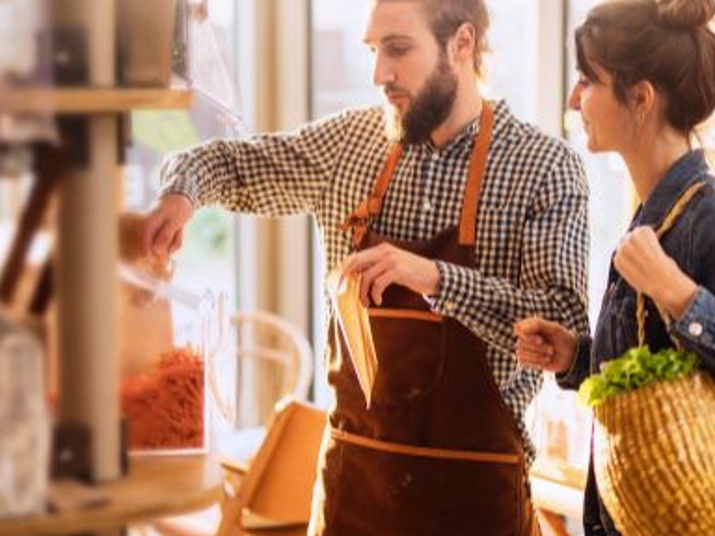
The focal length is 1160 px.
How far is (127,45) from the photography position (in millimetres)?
1242

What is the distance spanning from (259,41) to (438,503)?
2.84 metres

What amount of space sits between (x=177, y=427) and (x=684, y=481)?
0.63 meters

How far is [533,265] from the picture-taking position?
2119mm

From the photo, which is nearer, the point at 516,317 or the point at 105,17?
the point at 105,17

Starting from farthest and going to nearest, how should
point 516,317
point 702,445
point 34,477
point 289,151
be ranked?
point 289,151
point 516,317
point 702,445
point 34,477

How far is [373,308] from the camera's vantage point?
217 centimetres

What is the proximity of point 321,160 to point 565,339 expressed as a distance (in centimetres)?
73

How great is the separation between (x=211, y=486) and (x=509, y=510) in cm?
99

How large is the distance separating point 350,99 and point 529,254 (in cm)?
266

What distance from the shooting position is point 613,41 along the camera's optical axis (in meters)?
1.79

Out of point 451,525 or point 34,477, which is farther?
point 451,525

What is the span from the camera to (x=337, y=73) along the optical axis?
15.3 ft

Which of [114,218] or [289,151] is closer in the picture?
[114,218]

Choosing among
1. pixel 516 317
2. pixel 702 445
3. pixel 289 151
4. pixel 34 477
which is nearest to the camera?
pixel 34 477

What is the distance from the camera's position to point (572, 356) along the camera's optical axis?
76.1 inches

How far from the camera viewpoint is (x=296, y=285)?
15.4ft

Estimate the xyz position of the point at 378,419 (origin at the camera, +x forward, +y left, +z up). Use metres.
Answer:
(2.17, -0.04, -0.28)

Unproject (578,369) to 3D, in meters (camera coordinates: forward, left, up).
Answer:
(1.95, -0.37, -0.17)

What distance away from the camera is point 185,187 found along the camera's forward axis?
214 cm

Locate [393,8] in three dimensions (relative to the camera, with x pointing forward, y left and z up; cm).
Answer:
(227, -7, 51)

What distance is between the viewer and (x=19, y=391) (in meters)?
1.15

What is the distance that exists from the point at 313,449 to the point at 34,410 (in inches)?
76.8
